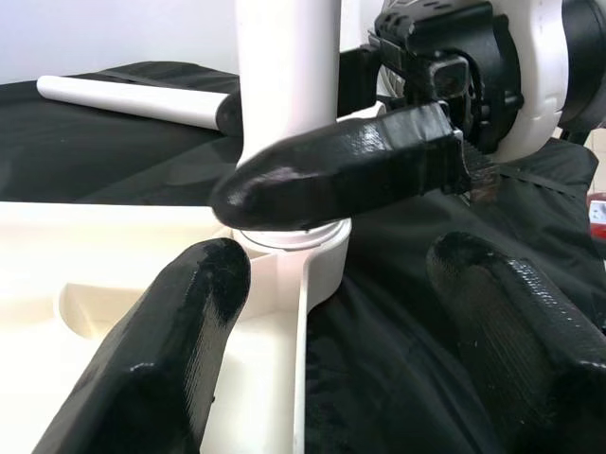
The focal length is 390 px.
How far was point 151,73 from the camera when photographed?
1.513 feet

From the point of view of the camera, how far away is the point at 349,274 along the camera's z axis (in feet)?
0.62

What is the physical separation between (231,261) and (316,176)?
29 millimetres

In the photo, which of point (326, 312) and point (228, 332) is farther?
point (326, 312)

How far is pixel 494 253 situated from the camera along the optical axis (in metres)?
0.08

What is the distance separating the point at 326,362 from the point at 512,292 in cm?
9.7

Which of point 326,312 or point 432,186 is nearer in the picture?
point 432,186

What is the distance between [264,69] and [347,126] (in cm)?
4.2

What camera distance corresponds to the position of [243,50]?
0.409 feet

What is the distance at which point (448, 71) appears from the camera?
110mm

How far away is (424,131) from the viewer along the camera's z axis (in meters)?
0.10

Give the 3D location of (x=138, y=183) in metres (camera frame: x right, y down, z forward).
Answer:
(-0.111, -0.028, 0.251)

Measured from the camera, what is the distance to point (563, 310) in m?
0.06

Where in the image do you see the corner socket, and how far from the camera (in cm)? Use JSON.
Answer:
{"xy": [294, 248], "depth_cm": 14.8}

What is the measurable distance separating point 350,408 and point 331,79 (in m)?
0.11

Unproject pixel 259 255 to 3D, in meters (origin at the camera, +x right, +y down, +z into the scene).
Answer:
(-0.019, 0.011, 0.151)

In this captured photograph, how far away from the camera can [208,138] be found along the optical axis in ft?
1.01

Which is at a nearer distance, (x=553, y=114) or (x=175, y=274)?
(x=175, y=274)
